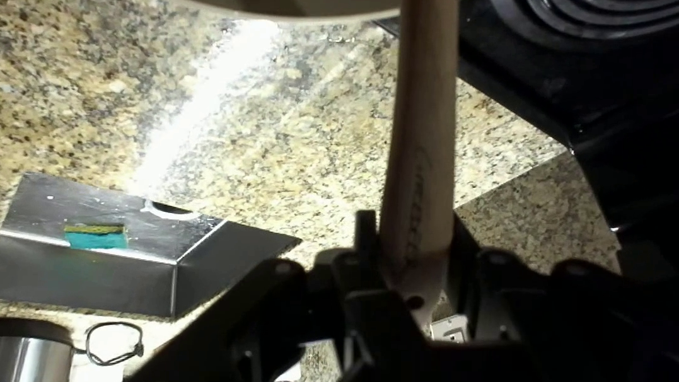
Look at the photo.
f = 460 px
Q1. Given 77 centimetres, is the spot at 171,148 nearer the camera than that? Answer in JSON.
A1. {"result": true}

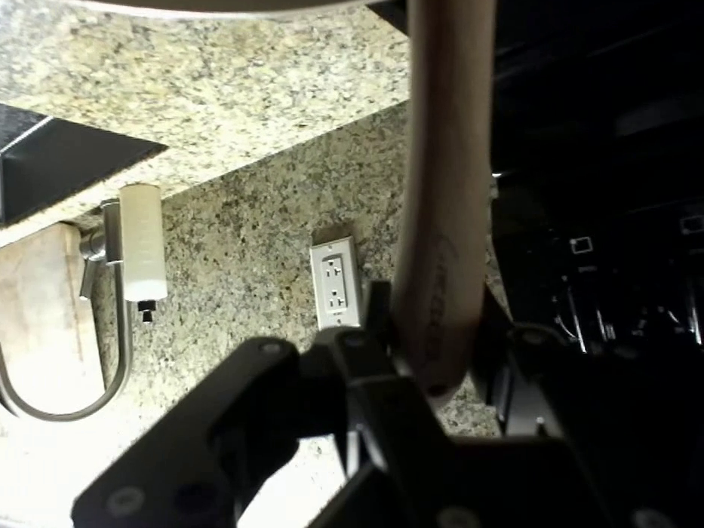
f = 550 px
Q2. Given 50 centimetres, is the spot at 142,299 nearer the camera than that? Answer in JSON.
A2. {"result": false}

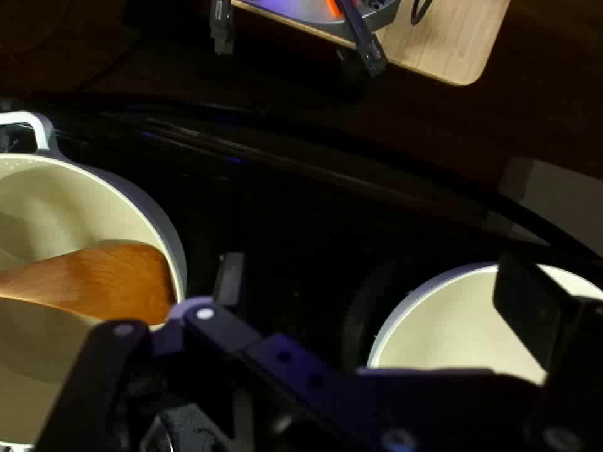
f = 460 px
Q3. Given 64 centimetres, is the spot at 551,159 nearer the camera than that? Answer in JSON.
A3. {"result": false}

